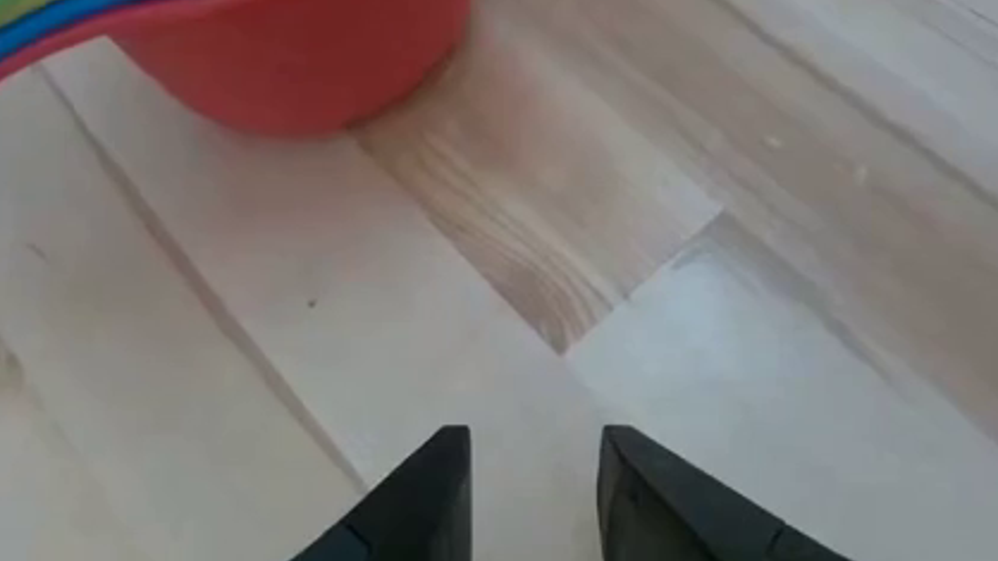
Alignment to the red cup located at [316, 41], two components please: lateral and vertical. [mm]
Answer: 36 millimeters to the left / 56 millimeters up
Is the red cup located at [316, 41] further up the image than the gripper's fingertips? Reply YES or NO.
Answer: YES
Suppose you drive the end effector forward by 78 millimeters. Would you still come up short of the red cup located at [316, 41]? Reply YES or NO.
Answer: NO
